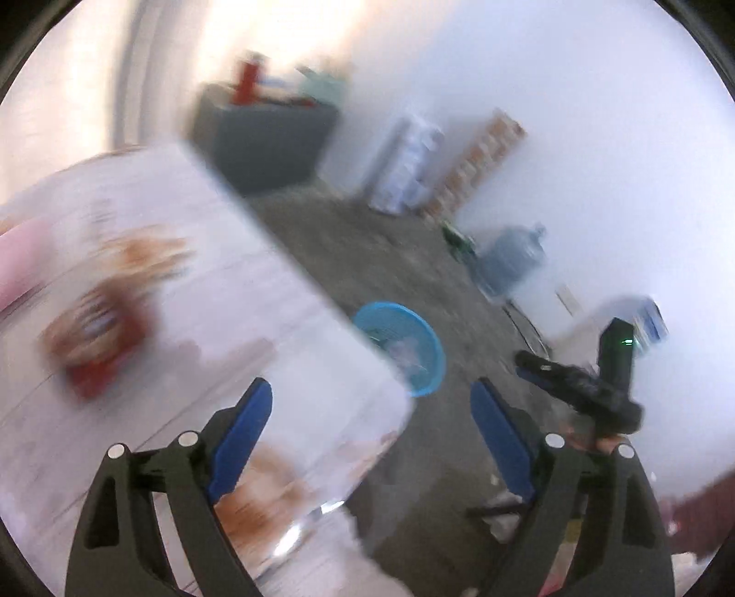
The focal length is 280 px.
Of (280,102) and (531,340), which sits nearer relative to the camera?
(280,102)

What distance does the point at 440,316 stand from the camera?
107.4 centimetres

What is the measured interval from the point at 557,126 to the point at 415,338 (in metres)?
1.273

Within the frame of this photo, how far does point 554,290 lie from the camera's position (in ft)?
4.280

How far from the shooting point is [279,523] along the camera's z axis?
157 mm

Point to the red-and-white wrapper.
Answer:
(97, 335)

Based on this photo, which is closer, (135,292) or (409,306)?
(135,292)

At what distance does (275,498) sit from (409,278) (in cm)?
101.7

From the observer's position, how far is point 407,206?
1.441 metres

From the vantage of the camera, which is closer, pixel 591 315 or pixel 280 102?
pixel 280 102

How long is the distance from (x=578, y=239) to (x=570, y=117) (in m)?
0.635

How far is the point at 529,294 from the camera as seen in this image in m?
1.397

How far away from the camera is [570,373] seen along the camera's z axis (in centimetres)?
19.7

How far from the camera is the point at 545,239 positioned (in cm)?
122.5

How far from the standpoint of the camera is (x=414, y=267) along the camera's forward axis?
118.3 centimetres

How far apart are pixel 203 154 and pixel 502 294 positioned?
56.51 inches

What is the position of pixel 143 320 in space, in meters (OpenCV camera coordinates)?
(-0.197, 0.011, 0.190)

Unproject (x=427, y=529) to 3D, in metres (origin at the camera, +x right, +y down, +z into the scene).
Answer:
(0.163, 0.599, 0.576)
